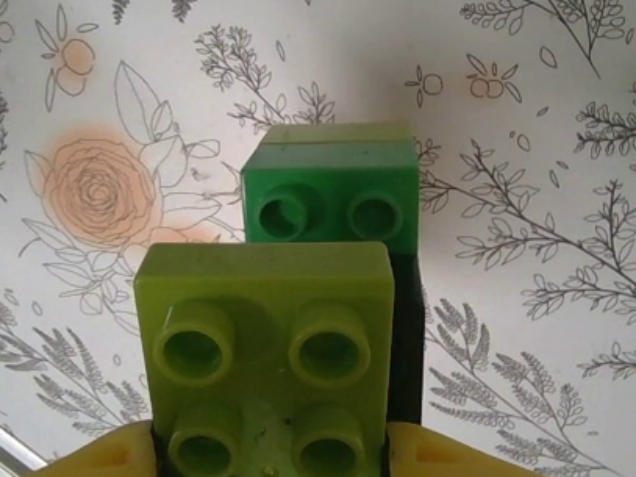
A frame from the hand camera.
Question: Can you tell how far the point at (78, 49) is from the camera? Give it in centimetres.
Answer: Roughly 17.8 cm.

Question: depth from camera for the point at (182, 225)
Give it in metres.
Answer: 0.197 m from the camera.

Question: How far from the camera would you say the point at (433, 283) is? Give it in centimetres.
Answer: Roughly 19.7 cm from the viewpoint.

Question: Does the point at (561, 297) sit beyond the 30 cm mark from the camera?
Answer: No

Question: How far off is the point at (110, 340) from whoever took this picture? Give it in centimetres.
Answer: About 21.7 cm from the camera.

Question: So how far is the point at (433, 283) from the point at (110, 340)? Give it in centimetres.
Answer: Estimated: 11.6 cm.

